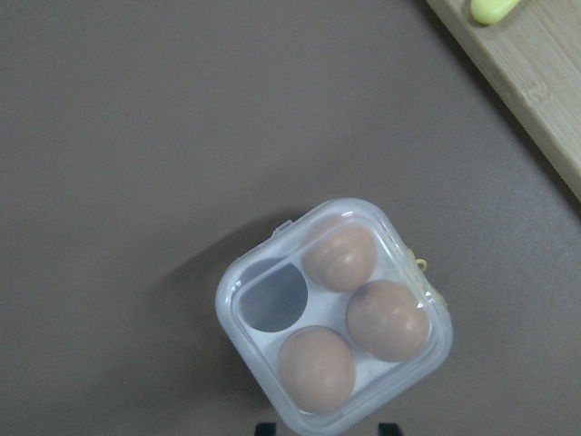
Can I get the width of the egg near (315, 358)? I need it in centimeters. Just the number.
4.0
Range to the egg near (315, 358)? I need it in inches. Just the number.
8.4
